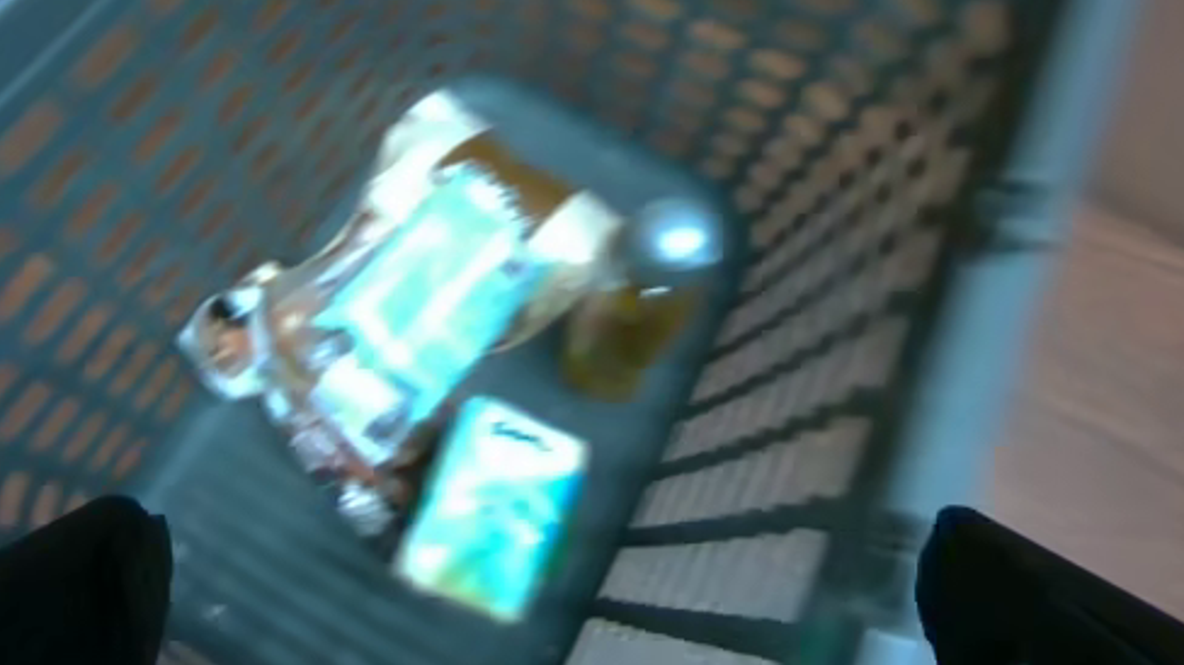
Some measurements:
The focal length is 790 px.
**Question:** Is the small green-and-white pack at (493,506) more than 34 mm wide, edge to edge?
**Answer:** yep

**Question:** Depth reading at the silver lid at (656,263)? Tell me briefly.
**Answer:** The depth of the silver lid at (656,263) is 299 mm.

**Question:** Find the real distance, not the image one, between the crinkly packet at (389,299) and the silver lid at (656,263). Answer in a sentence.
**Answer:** Measured point to point, the crinkly packet at (389,299) and the silver lid at (656,263) are 146 mm apart.

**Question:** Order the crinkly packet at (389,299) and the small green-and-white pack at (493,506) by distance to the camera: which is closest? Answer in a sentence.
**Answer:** Looking at the crinkly packet at (389,299) and the small green-and-white pack at (493,506), the camera sits closer to the small green-and-white pack.

